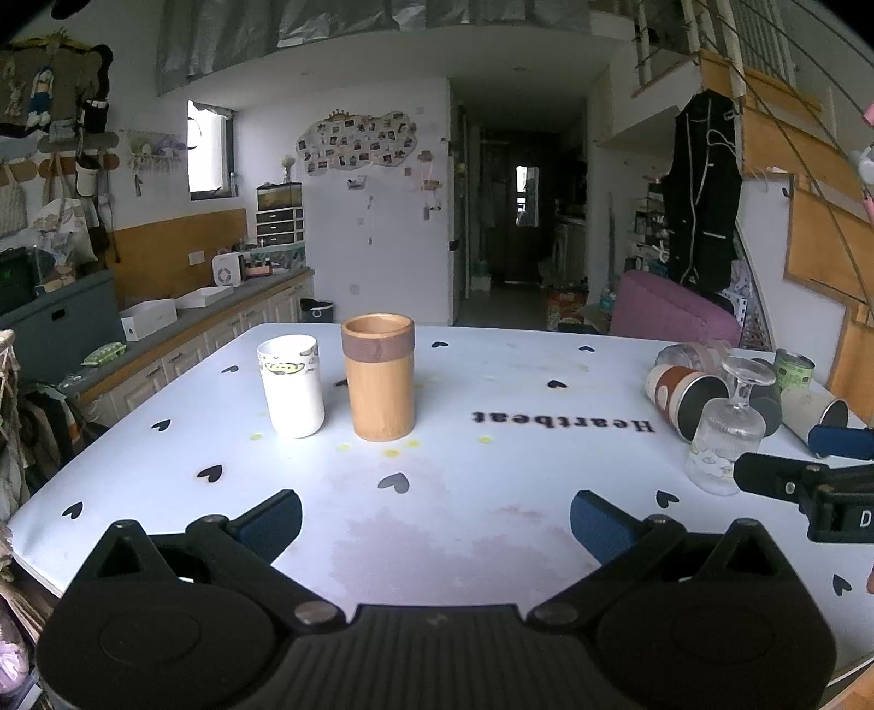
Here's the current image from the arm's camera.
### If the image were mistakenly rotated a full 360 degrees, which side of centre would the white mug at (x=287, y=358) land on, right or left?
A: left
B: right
A

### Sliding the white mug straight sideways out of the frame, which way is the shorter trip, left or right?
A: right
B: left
B

